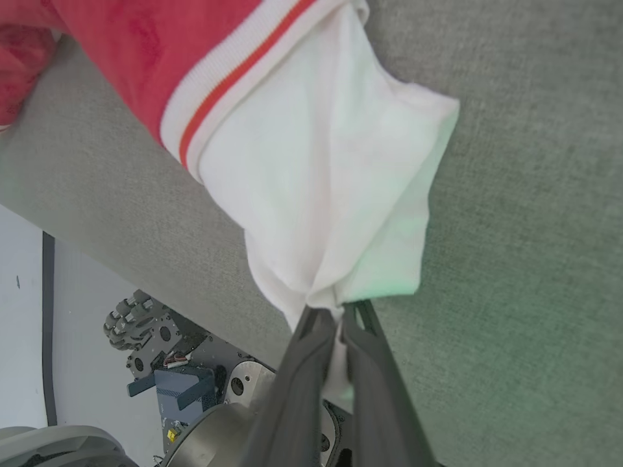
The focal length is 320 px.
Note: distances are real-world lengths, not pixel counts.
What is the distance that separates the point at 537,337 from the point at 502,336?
0.036 ft

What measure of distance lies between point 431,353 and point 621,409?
0.207ft

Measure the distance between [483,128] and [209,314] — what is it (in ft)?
0.536

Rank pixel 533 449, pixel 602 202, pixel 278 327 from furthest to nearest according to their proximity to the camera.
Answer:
pixel 278 327 → pixel 533 449 → pixel 602 202

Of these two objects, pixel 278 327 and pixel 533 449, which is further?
pixel 278 327

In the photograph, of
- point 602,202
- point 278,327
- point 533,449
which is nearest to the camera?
point 602,202

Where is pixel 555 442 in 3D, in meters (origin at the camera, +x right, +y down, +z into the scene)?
(0.089, 0.077, 0.110)

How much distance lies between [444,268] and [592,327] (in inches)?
1.95

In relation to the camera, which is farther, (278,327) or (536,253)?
(278,327)

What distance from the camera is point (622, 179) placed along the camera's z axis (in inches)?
3.40

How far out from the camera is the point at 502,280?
0.355 feet

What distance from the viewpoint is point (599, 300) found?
9.5cm

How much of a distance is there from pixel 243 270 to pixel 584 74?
0.154 m

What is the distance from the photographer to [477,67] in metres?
0.099

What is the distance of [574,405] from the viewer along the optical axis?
10.4 centimetres

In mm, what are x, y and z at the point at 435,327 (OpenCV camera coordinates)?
(49, 37, 124)

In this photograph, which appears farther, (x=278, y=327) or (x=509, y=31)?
(x=278, y=327)

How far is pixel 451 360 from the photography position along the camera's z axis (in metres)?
0.123

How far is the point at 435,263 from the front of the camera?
0.389ft

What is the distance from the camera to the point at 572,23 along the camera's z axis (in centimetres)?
8.5

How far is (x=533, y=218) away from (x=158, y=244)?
0.623 ft

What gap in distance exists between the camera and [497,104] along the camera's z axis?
0.099m

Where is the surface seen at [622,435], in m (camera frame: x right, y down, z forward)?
(0.105, 0.069, 0.098)
